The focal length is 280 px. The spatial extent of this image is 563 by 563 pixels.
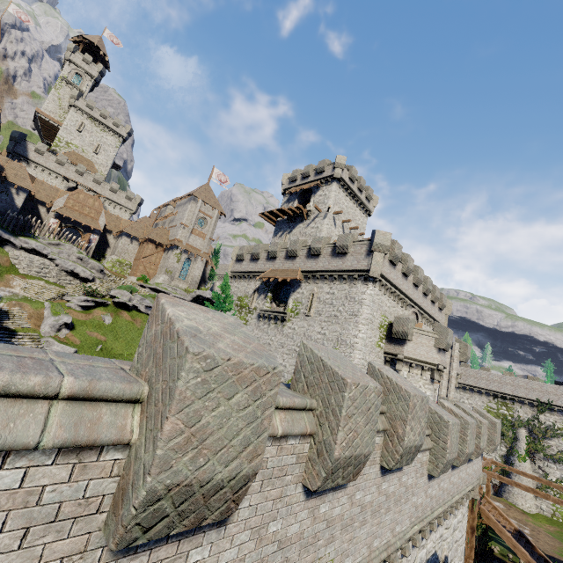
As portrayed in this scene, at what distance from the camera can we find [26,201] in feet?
128

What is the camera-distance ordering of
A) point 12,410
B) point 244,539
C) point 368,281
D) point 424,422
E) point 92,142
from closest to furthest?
point 12,410
point 244,539
point 424,422
point 368,281
point 92,142

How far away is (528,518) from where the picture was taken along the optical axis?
3362 centimetres

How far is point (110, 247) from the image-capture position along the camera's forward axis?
46188 millimetres

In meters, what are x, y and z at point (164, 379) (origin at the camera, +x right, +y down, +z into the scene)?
(-1.15, 0.96, 2.76)

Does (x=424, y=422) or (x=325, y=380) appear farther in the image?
(x=424, y=422)

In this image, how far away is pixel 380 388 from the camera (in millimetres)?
5449

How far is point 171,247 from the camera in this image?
150ft

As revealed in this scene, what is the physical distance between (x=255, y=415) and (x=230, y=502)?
1002 mm

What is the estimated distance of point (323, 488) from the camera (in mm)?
4543

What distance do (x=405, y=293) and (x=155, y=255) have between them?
1484 inches

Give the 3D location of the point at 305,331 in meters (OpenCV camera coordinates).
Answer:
(2.22, 4.57, 25.88)

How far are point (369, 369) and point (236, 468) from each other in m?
5.36

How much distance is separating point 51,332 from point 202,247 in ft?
86.9

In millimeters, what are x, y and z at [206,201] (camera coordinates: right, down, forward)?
(-12917, -13672, 48344)

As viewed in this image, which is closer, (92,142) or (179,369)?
(179,369)

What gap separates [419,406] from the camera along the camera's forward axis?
275 inches

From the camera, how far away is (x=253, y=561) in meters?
3.90

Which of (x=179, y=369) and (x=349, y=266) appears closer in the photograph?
(x=179, y=369)

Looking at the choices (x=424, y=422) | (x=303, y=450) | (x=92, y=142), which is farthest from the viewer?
(x=92, y=142)

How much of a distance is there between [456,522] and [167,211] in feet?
181

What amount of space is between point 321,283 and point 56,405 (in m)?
24.8

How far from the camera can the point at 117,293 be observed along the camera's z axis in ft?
106
